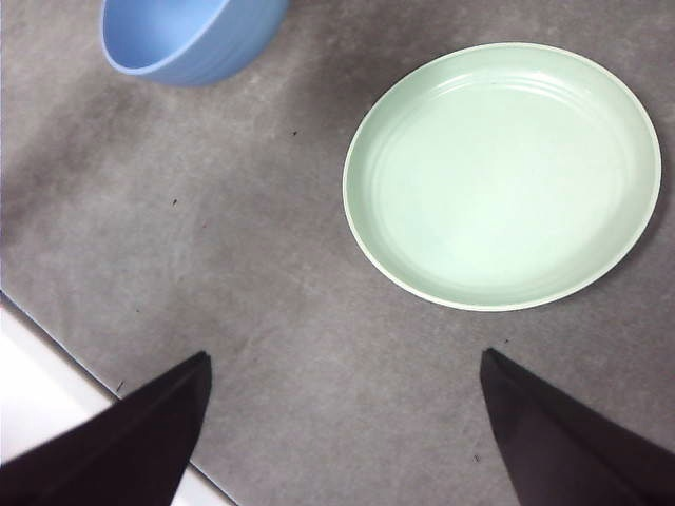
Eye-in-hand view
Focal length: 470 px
1. how should u move the fingers to reach the empty plate located at (504, 174) (side, height, depth)
(Unit: cm)
right by 11.1 cm, then up by 0.2 cm, then forward by 22.7 cm
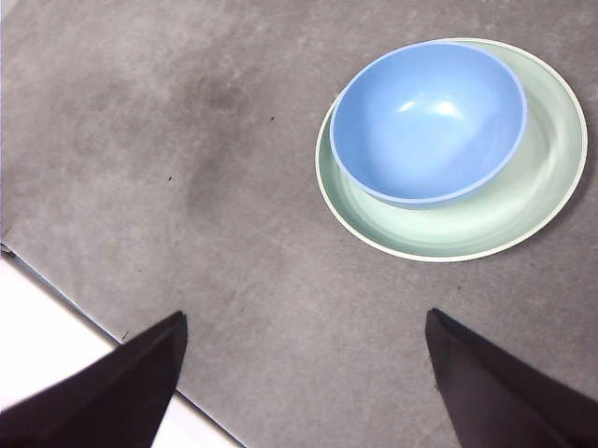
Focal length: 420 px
2. how should u move the fingers to reach the blue bowl located at (428, 120) (side, height, depth)
(Unit: cm)
right by 10.6 cm, then up by 2.2 cm, then forward by 27.1 cm
